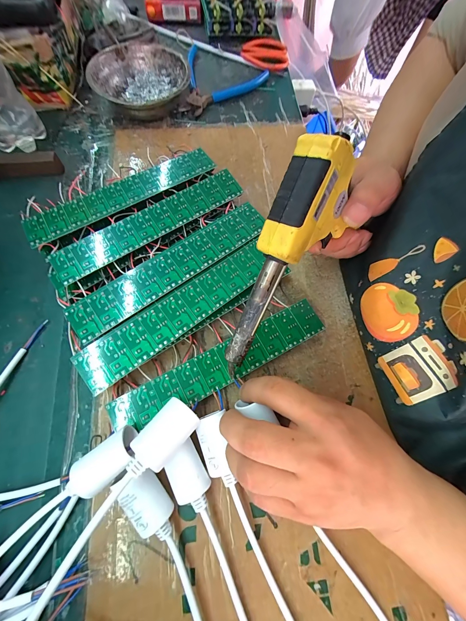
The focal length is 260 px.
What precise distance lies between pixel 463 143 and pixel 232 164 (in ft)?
0.775

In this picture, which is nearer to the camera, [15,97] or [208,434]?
[208,434]

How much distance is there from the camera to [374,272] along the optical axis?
0.227 meters

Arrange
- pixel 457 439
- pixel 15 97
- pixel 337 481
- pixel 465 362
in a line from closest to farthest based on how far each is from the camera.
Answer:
1. pixel 337 481
2. pixel 465 362
3. pixel 457 439
4. pixel 15 97

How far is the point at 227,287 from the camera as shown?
0.800 feet

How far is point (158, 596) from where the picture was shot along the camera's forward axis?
0.186 meters

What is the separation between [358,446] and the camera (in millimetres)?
159

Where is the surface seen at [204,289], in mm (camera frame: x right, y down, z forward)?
(-26, -20, 241)

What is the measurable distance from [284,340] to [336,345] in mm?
58

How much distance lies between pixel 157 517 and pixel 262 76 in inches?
21.76

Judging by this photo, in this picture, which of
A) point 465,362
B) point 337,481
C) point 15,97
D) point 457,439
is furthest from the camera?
point 15,97

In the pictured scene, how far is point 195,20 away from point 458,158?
1.711 feet

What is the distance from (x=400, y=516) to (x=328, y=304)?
17.5cm

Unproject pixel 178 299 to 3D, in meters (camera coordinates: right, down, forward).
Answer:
(-0.050, -0.010, 0.235)

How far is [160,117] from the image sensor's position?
0.351 m

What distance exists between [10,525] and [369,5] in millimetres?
1248

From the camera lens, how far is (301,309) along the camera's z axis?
25.1cm

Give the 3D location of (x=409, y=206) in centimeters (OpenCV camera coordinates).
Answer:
(14.1, -8.3, 20.6)

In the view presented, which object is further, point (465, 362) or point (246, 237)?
point (246, 237)

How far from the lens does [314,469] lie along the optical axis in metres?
0.152

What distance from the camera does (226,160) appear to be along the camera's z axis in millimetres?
337

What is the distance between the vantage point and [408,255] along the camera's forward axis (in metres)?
0.208

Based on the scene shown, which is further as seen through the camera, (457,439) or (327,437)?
(457,439)
